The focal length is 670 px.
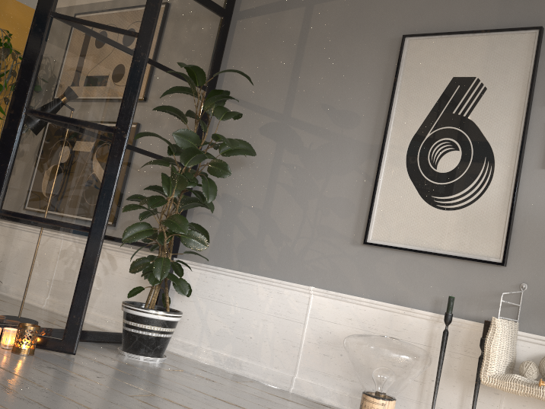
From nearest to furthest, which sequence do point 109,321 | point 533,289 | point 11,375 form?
point 11,375
point 533,289
point 109,321

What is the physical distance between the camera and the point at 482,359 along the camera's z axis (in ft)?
10.2

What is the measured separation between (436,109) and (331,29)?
997 millimetres

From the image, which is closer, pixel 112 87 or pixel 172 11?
pixel 112 87

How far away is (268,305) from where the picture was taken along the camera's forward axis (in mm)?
4092

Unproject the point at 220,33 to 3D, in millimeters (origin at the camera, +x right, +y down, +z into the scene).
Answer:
(-369, -1209, 4761)

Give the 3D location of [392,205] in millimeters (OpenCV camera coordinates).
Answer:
(659, 4, 3673)

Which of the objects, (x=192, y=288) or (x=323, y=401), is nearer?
(x=323, y=401)

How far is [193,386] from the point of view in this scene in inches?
135

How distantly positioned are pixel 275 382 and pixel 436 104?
1822 mm

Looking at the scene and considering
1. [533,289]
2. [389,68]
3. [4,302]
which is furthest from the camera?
[389,68]

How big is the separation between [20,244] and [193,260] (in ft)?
4.06

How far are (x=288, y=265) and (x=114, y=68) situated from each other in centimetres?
151

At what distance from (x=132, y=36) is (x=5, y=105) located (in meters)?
3.18

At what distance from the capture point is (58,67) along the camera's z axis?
146 inches

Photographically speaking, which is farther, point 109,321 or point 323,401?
point 109,321

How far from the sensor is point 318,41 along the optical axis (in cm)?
428

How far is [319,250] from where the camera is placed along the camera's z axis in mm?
3942

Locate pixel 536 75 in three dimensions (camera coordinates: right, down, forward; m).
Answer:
(1.33, -0.65, 3.32)

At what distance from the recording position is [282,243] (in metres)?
4.13

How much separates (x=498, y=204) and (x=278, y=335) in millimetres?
1504

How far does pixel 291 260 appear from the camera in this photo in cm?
405

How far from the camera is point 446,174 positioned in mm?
3507
